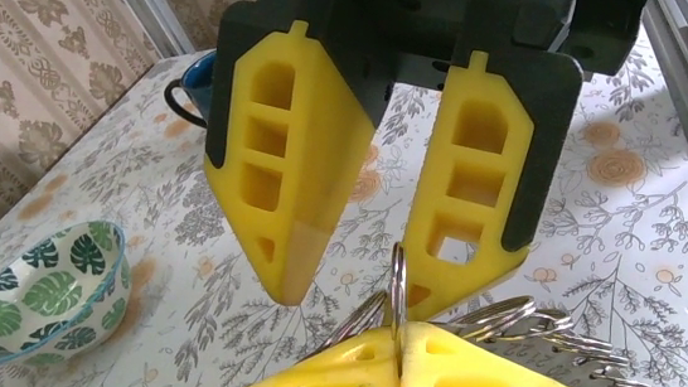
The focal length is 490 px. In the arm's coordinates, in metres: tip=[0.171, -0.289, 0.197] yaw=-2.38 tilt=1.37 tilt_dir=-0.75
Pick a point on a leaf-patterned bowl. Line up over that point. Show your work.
Leaf-patterned bowl: pixel (56, 303)
Where the gripper would land: below the picture
Offset right in the picture ≈ -0.338 m
Offset up in the picture ≈ 0.192 m
Picture right, in the arm's axes = (cos(yaw), sin(yaw)) = (cos(-2.38), sin(-2.38)) = (-0.724, -0.690)
Picture up, in the arm's axes = (-sin(yaw), cos(yaw)) = (0.690, -0.724)
Move = offset right * picture right + offset up * picture up = -0.338 * (-0.724, -0.690) + 0.192 * (0.690, -0.724) = (0.377, 0.094) m
New position = tip + move = (0.171, -0.289) + (0.377, 0.094) = (0.548, -0.195) m
Distance to move = sqrt(0.377^2 + 0.094^2) = 0.389 m
Lined up already (within 0.02 m)? 0.389 >= 0.02, so no
